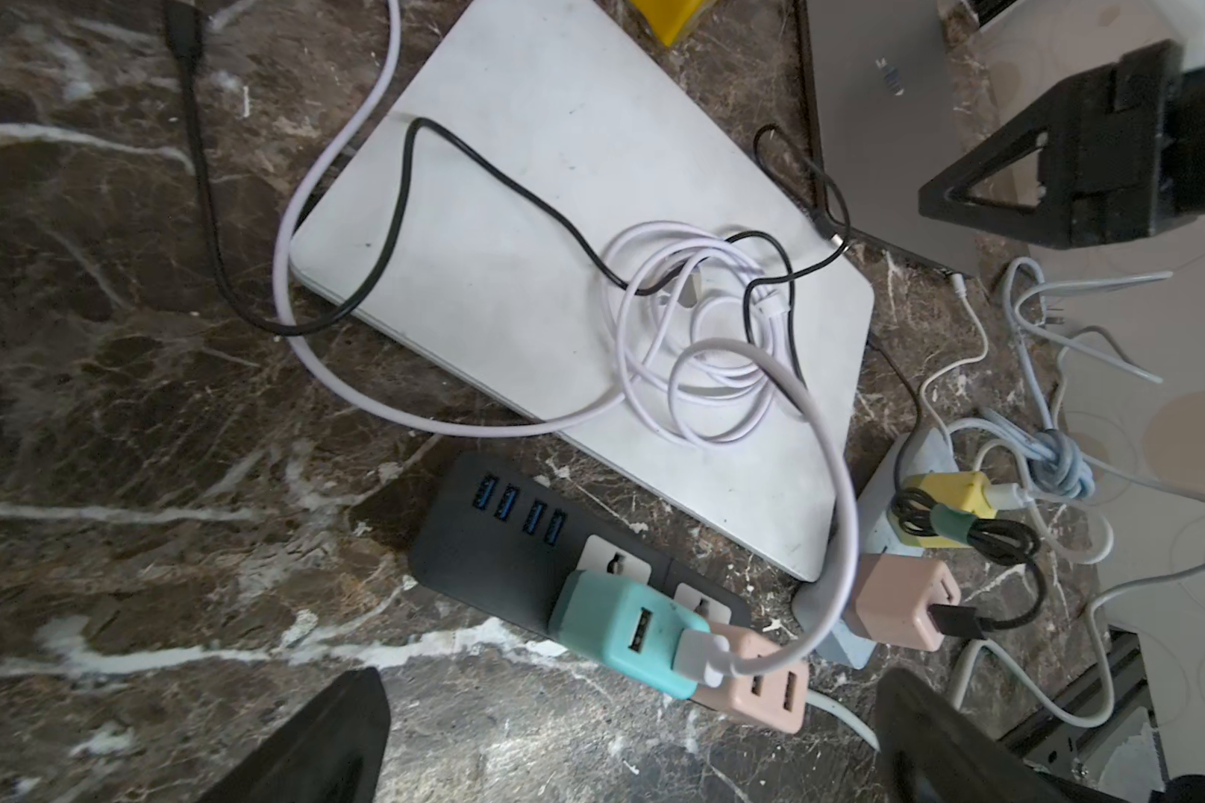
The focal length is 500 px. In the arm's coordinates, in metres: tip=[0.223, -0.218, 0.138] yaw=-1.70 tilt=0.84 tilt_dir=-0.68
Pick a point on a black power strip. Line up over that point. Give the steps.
Black power strip: pixel (495, 540)
Going straight down, the gripper lands at: (462, 609)
Gap right in the image ≈ 0.003 m
Gap up in the image ≈ 0.026 m
Image right, in the arm's axes = (cos(yaw), sin(yaw)) = (cos(-1.70), sin(-1.70)) = (-0.129, -0.992)
Image up, in the arm's axes = (-sin(yaw), cos(yaw)) = (0.992, -0.129)
Move = gap right * image right + gap up * image up = 0.003 * (-0.129, -0.992) + 0.026 * (0.992, -0.129) = (0.025, -0.006) m
Goal = tip + move = (0.223, -0.218) + (0.025, -0.006) = (0.248, -0.224) m
Length of the move = sqrt(0.025^2 + (-0.006)^2) = 0.026 m
Lined up before moving (within 0.02 m)? 0.026 >= 0.02, so no
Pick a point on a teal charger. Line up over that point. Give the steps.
Teal charger: pixel (624, 632)
Going straight down, the gripper lands at: (462, 609)
Gap right in the image ≈ 0.032 m
Gap up in the image ≈ -0.001 m
Image right, in the arm's axes = (cos(yaw), sin(yaw)) = (cos(-1.70), sin(-1.70)) = (-0.129, -0.992)
Image up, in the arm's axes = (-sin(yaw), cos(yaw)) = (0.992, -0.129)
Move = gap right * image right + gap up * image up = 0.032 * (-0.129, -0.992) + (-0.001) * (0.992, -0.129) = (-0.005, -0.032) m
Goal = tip + move = (0.223, -0.218) + (-0.005, -0.032) = (0.218, -0.250) m
Length of the move = sqrt((-0.005)^2 + (-0.032)^2) = 0.032 m
Lined up before moving (within 0.02 m)? 0.032 >= 0.02, so no
